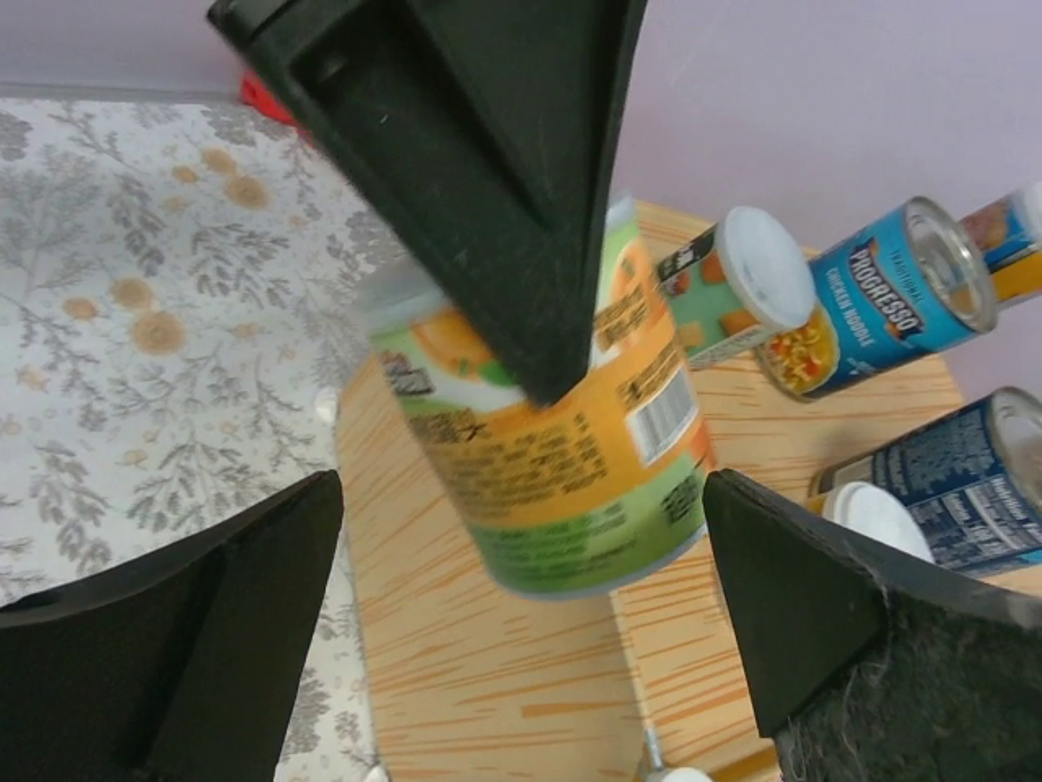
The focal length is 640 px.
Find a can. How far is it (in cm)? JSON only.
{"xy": [906, 292], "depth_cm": 33.1}
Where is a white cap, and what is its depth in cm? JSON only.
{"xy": [866, 509], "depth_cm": 27.5}
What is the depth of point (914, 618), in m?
0.070
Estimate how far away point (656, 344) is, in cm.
14.9
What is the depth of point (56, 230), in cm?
50.6
